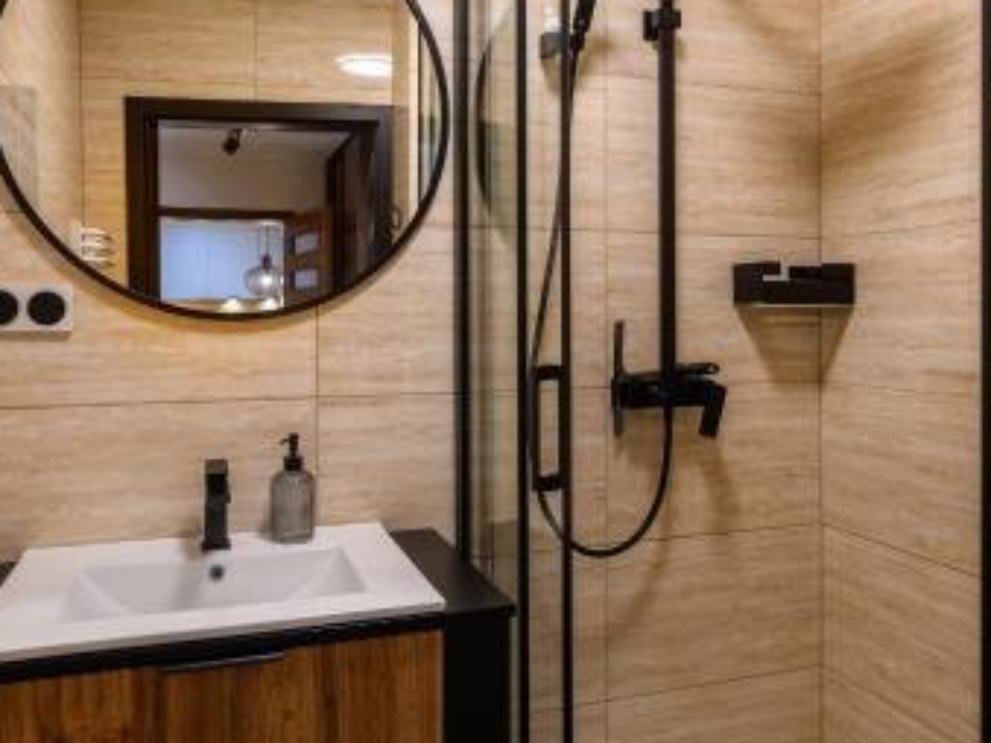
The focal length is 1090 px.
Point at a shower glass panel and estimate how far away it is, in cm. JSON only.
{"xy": [489, 238], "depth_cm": 154.0}
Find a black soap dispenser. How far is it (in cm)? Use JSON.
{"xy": [293, 498], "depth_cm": 150.5}
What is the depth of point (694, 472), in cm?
181.6
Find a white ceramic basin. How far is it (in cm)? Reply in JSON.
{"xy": [191, 595], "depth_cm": 143.4}
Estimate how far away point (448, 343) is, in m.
1.653
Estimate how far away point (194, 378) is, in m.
1.533
